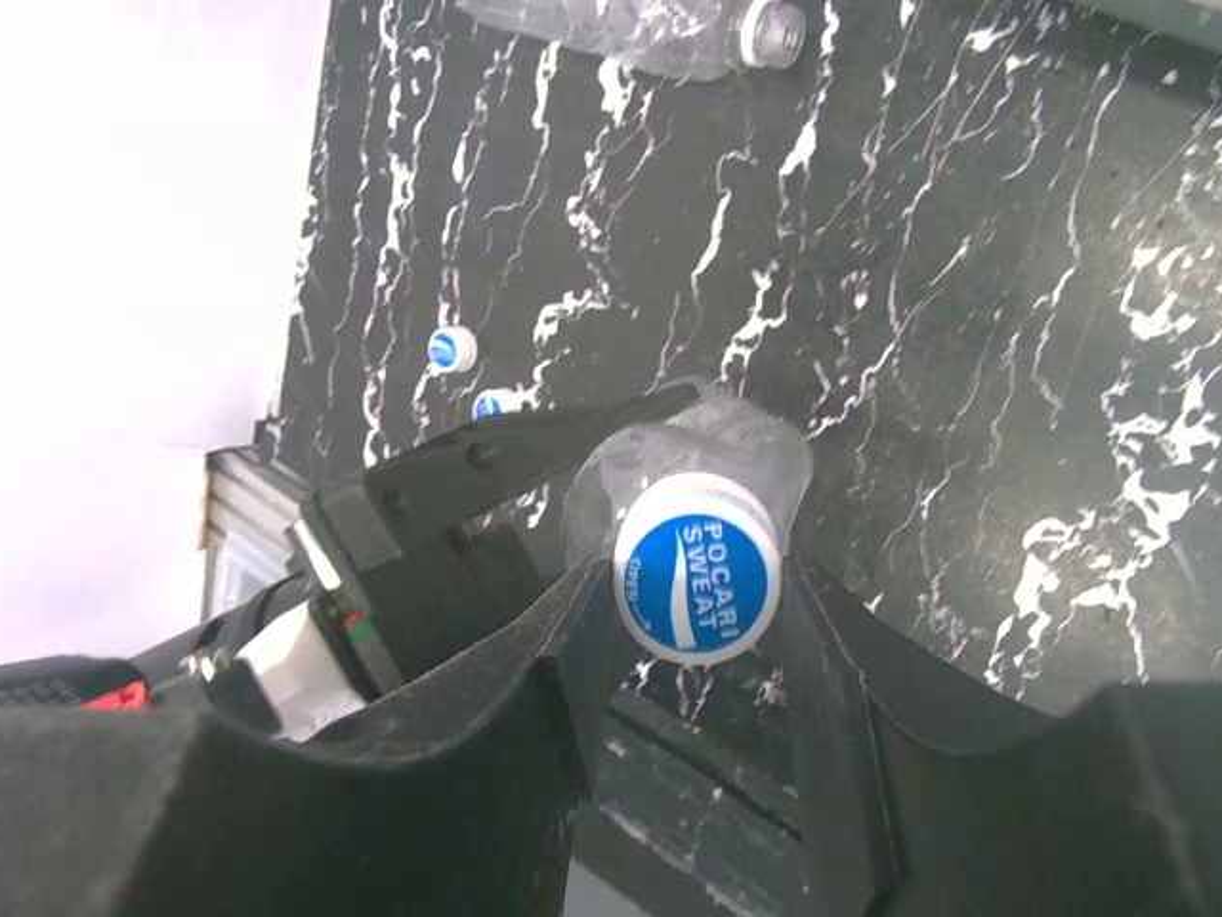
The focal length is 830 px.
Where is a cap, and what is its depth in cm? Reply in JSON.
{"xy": [697, 545], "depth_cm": 13.9}
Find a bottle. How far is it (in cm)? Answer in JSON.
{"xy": [686, 39], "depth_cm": 40.8}
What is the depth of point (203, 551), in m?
0.76
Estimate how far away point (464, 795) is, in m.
0.06
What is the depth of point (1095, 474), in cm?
38.7
